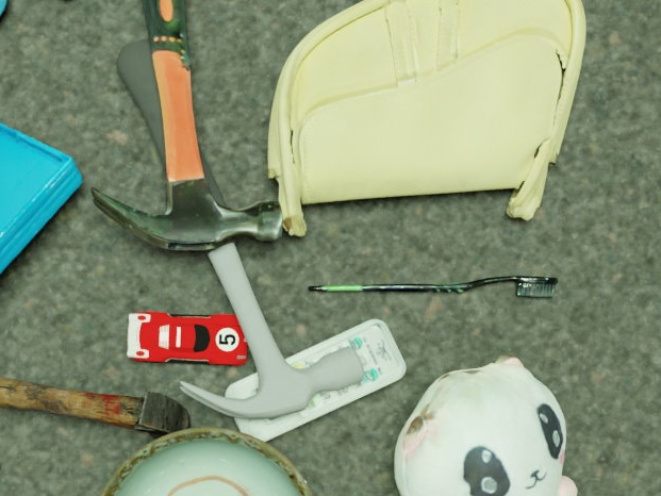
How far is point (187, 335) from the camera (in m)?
0.73
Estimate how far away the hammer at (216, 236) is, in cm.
72.9
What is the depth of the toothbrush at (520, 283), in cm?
74.2
